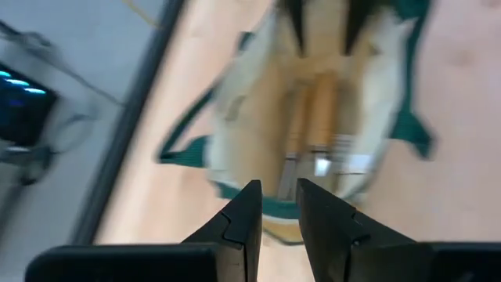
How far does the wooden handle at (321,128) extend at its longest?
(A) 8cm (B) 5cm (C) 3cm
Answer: A
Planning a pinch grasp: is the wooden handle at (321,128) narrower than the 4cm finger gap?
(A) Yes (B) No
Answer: A
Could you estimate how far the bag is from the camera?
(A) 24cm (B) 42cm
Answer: A
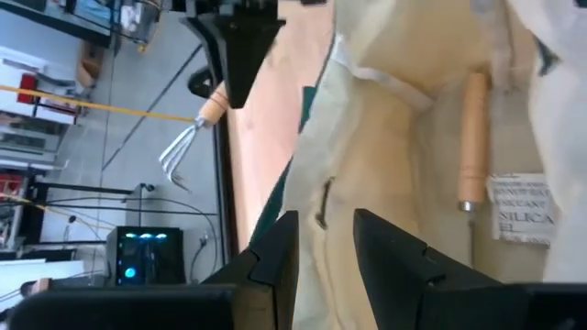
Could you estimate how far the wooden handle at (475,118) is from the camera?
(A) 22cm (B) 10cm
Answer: A
